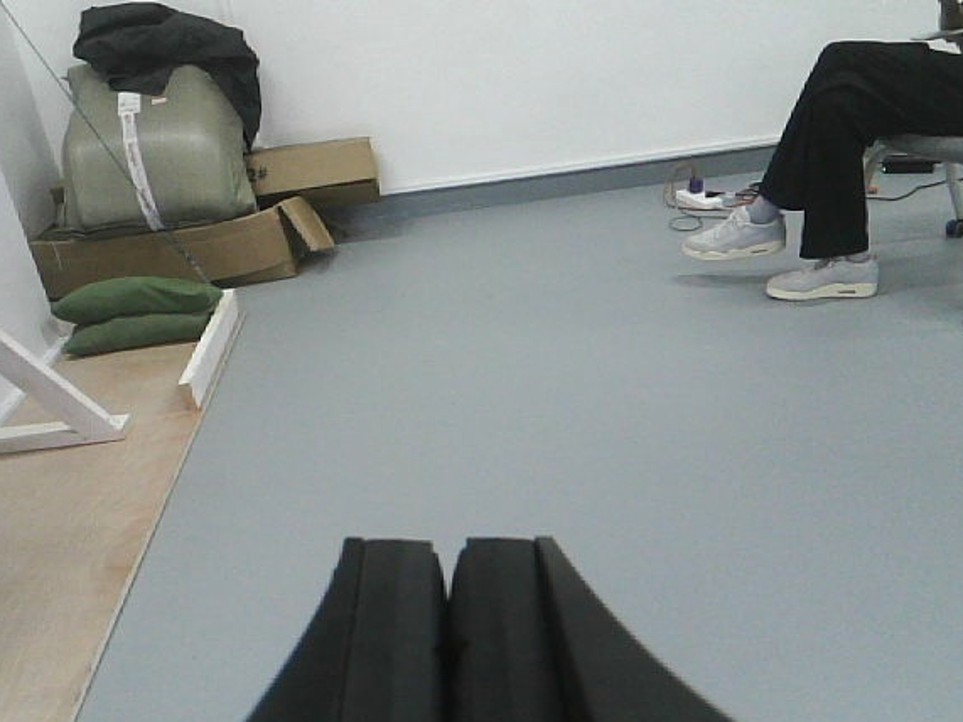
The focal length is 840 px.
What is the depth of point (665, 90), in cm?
325.4
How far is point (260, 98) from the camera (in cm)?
308.6
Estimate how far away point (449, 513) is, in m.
1.63
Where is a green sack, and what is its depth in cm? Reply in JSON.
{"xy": [98, 302], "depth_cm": 245.9}
